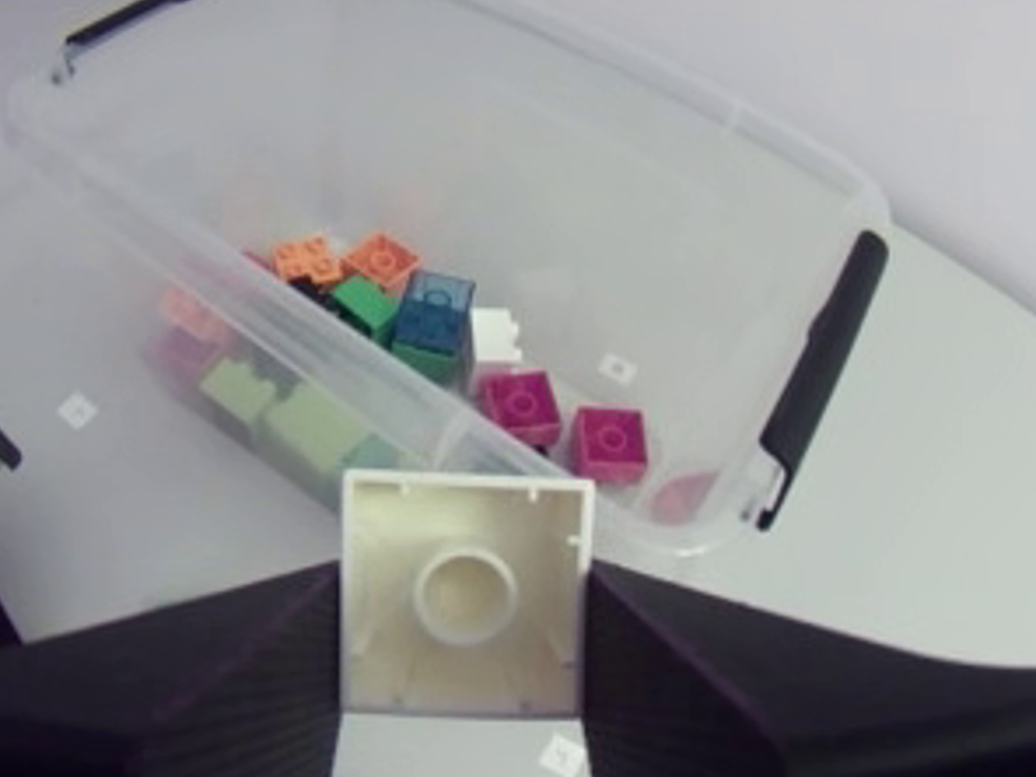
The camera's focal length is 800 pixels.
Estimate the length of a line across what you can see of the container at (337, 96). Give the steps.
True span ≈ 22.2 cm
Opposite edges: (311, 487), (527, 8)
Span in pixels = √((527 − 311)² + (487 − 8)²) = 525 px
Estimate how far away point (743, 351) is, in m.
0.324
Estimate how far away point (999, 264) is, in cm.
51.7
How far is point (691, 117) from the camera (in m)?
0.289
